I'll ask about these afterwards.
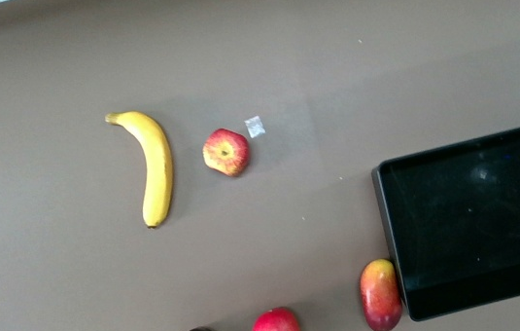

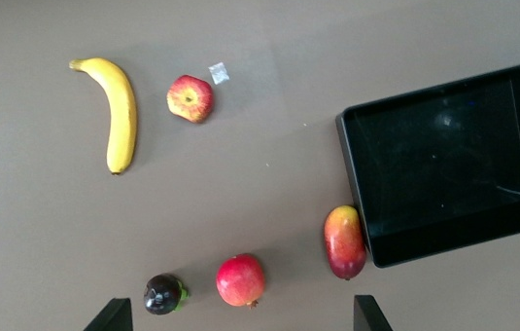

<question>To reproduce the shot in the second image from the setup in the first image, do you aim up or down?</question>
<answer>down</answer>
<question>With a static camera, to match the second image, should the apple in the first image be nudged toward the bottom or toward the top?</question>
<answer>toward the top</answer>
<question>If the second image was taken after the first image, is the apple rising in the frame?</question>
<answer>yes</answer>
